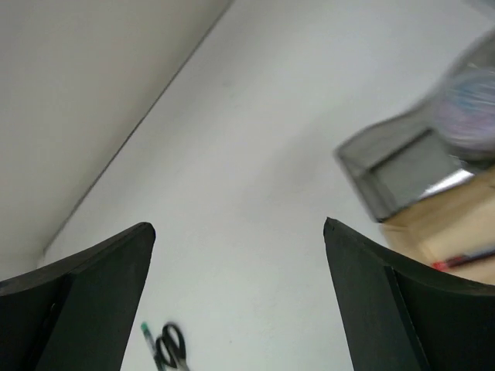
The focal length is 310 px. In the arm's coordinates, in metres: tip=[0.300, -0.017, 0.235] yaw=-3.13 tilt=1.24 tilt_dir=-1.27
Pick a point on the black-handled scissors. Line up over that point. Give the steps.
Black-handled scissors: pixel (174, 359)
Spot straight below the gripper: (379, 246)
Error right in the image ~ -0.329 m
Error up in the image ~ -0.154 m
Image right, in the arm's axes = (cos(yaw), sin(yaw)) = (cos(-3.13), sin(-3.13)) = (-1.000, -0.012)
Image up, in the arm's axes = (-sin(yaw), cos(yaw)) = (0.012, -1.000)
Move = error right * image right + error up * image up = -0.329 * (-1.000, -0.012) + (-0.154) * (0.012, -1.000) = (0.327, 0.158) m
Target = tip + move = (0.300, -0.017) + (0.327, 0.158) = (0.627, 0.141) m
Length of the move = sqrt(0.327**2 + 0.158**2) = 0.363 m
Already lined up (within 0.02 m)? 0.363 >= 0.02, so no
